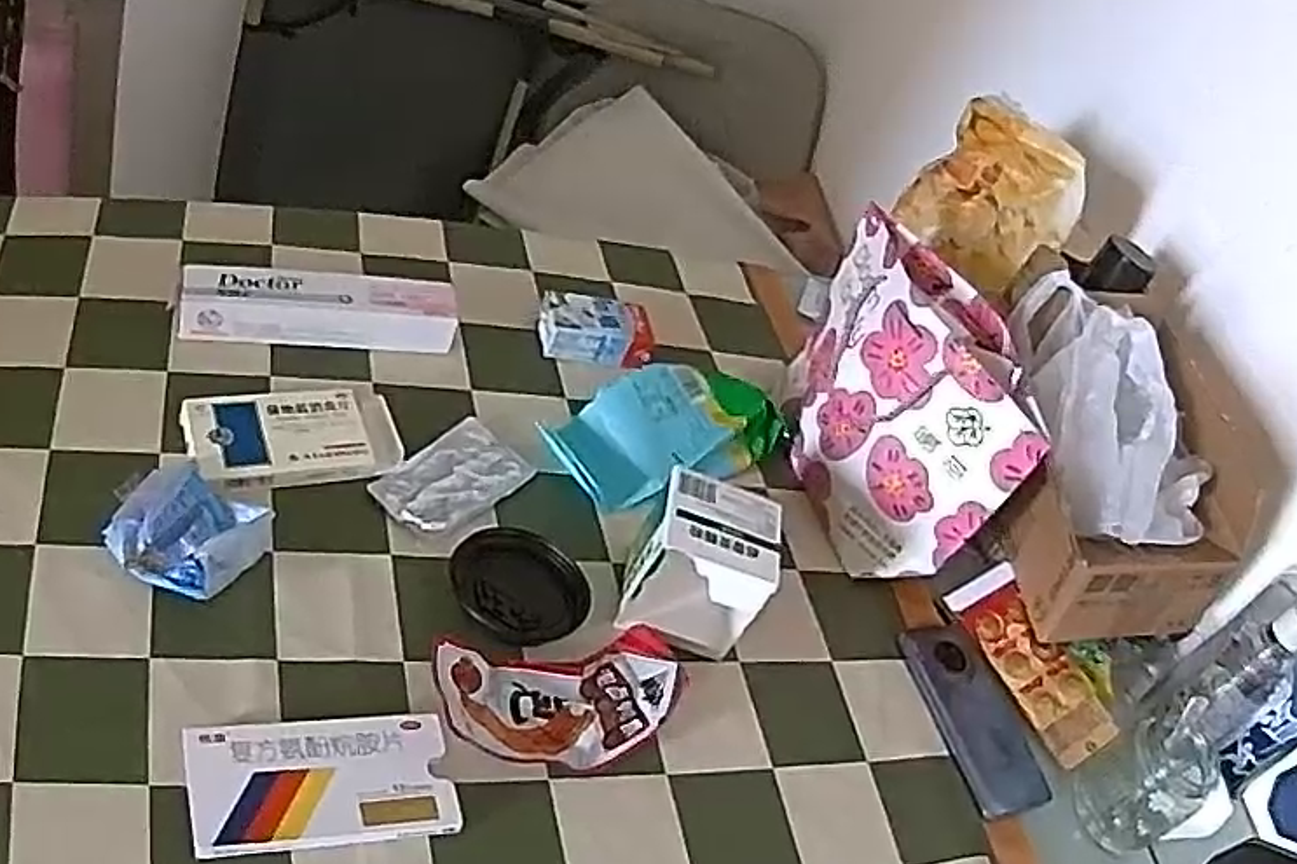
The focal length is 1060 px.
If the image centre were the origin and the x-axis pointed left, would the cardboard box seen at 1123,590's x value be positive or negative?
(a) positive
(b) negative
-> b
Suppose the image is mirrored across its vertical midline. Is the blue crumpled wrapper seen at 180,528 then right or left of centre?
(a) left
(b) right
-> b
